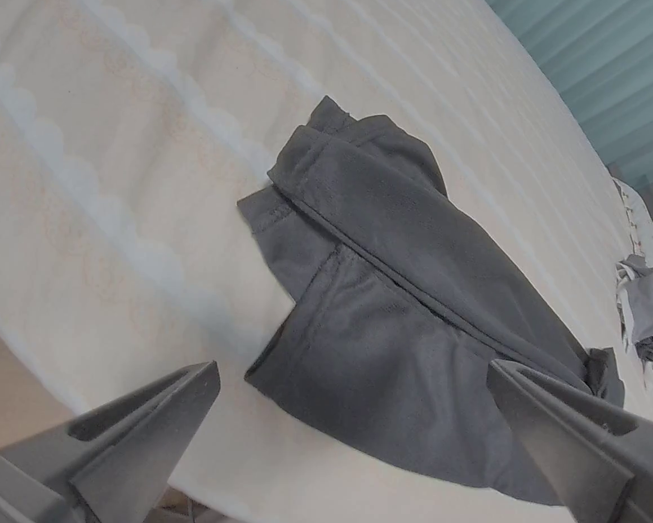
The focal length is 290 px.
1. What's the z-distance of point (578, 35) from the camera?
About 797 millimeters
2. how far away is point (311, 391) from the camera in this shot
About 132 millimeters
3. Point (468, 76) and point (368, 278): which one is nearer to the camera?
Point (368, 278)
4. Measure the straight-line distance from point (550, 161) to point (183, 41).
About 592 millimeters
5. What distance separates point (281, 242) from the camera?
About 151 millimeters
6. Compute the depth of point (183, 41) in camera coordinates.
About 144 millimeters
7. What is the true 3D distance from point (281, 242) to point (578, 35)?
About 1664 millimeters
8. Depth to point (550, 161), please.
About 437 millimeters
